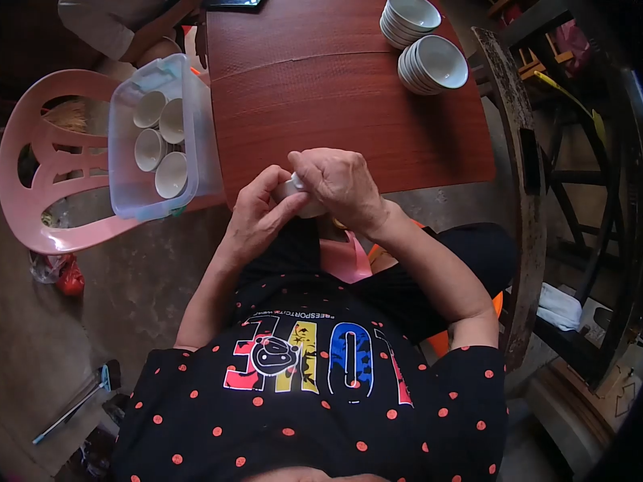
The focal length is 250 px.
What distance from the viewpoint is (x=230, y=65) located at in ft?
1.25

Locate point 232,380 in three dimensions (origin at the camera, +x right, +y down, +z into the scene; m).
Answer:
(-0.084, 0.138, 0.203)

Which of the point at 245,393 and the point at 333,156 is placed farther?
the point at 333,156

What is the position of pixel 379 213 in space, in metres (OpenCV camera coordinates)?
(0.064, -0.029, 0.265)

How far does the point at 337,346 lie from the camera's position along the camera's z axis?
0.856 feet

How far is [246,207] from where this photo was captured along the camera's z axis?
0.26 metres

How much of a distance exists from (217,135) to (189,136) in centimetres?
7.1

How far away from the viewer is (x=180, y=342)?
12.44 inches

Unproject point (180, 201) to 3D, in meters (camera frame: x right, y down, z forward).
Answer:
(-0.240, -0.068, 0.372)

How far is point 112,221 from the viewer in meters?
0.41

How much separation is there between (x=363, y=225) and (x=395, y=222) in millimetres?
38

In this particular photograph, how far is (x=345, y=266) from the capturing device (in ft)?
1.93

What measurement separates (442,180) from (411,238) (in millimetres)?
264

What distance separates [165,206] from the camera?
1.221 feet

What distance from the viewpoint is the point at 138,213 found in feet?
1.24

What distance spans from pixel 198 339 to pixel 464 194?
110.7 centimetres

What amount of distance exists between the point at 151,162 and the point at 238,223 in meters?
0.39

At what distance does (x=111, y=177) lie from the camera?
366 millimetres

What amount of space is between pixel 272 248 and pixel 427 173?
35.1cm
